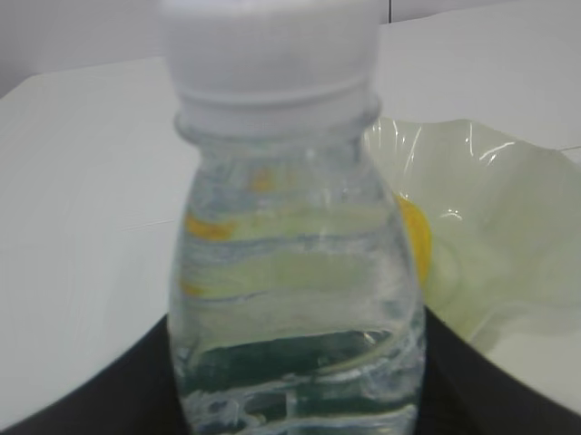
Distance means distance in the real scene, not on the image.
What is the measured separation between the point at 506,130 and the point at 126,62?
0.69m

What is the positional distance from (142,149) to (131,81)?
0.970 ft

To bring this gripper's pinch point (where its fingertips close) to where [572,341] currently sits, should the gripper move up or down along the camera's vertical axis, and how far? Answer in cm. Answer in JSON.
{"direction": "down", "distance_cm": 3.6}

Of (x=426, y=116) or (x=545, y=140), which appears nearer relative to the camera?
(x=545, y=140)

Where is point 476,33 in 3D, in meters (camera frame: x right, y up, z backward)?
(0.295, 0.269, -0.719)

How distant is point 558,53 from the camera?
0.59m

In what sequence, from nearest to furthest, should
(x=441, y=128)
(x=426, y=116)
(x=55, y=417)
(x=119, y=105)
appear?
(x=55, y=417) < (x=441, y=128) < (x=426, y=116) < (x=119, y=105)

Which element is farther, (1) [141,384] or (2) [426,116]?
(2) [426,116]

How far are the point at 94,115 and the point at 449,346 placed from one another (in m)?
0.62

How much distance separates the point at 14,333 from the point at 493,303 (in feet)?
0.92

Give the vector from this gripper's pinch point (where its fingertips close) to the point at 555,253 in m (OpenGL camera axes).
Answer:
(0.132, 0.006, -0.108)

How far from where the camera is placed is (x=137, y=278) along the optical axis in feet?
0.99

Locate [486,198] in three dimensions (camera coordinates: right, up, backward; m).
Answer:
(0.127, 0.002, -0.292)

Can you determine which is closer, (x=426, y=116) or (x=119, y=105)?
(x=426, y=116)

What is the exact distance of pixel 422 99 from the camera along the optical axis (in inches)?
20.33

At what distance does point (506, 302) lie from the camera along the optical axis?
244 mm

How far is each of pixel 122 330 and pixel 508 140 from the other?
270 millimetres

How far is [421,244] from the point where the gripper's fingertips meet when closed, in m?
0.13

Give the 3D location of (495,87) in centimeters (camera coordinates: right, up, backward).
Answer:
(23.5, 13.2, -51.8)

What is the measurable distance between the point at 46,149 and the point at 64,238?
0.22 metres

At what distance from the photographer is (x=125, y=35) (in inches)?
32.80

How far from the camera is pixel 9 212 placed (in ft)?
1.33

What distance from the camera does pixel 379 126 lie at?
0.34 meters

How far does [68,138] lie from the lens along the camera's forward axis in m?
0.55

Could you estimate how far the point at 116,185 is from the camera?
425 millimetres

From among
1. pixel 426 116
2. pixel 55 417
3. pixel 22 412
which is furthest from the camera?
pixel 426 116

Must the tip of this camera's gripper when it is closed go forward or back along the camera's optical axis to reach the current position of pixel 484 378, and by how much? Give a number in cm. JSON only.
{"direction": "back", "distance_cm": 4.4}
